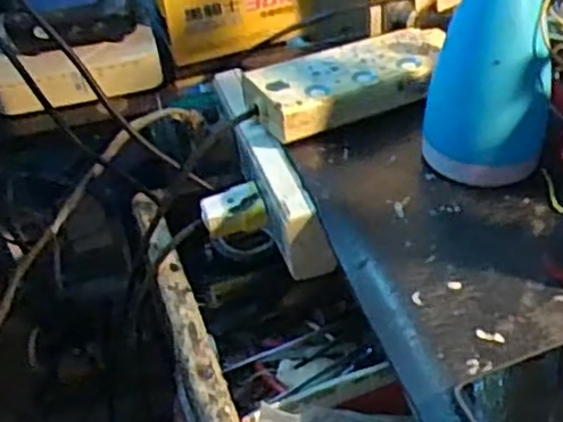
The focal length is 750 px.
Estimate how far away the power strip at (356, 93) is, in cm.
58.7
